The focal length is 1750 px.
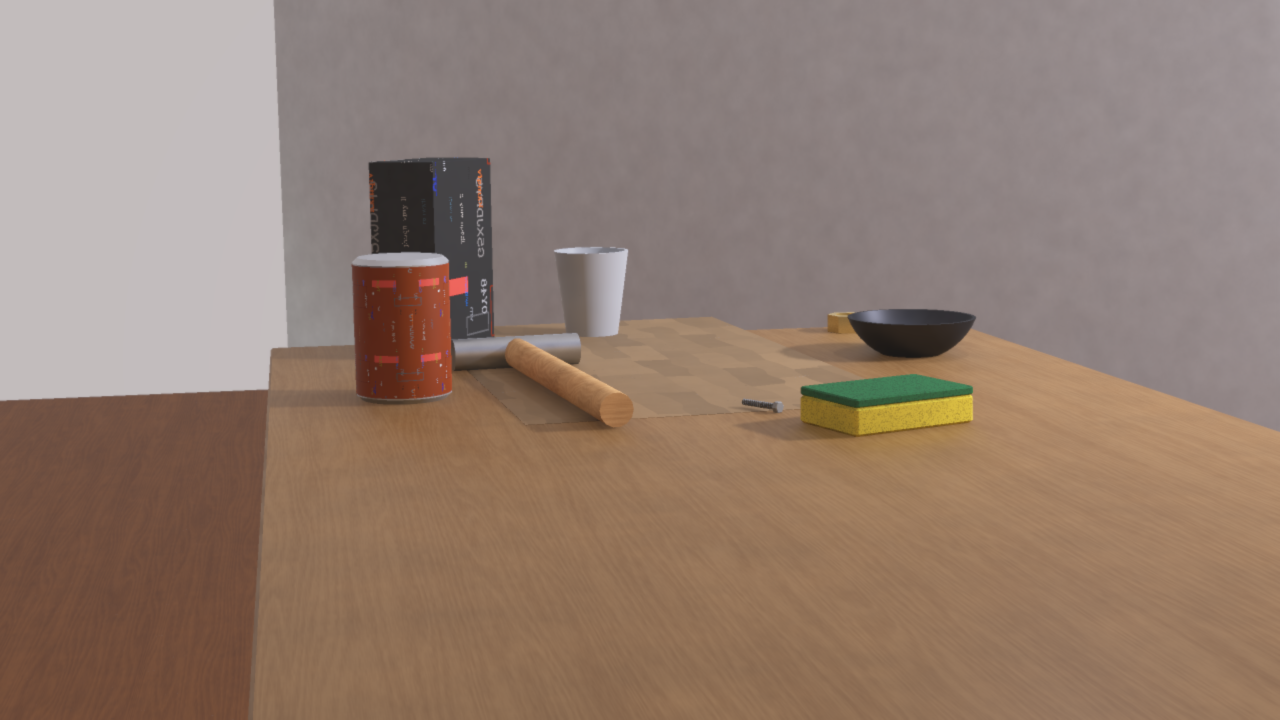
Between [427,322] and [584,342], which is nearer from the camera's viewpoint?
[427,322]

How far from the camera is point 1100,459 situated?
1.11 meters

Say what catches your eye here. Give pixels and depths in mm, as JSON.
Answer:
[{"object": "cup", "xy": [591, 288], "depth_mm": 1678}, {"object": "can", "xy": [402, 328], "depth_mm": 1319}]

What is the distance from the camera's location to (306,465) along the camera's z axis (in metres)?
1.11

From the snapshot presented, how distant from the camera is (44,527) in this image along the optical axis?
157.60 inches

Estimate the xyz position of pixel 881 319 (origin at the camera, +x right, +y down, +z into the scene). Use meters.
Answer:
(0.221, -0.037, 1.605)

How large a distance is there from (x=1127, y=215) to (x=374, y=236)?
2664 mm

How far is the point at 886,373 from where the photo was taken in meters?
1.45

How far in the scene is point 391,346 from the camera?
1.32 metres

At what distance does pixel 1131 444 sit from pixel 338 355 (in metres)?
0.74

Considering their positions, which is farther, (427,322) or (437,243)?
(437,243)

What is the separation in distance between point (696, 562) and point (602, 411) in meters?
0.36

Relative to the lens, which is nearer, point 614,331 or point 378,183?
point 378,183

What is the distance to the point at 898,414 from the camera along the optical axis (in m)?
1.20

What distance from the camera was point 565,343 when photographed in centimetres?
150.7

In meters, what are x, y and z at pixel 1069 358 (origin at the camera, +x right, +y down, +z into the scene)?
(0.986, -0.003, 4.018)

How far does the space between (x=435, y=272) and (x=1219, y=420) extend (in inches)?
22.89

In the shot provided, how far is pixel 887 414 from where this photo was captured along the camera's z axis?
3.919 feet
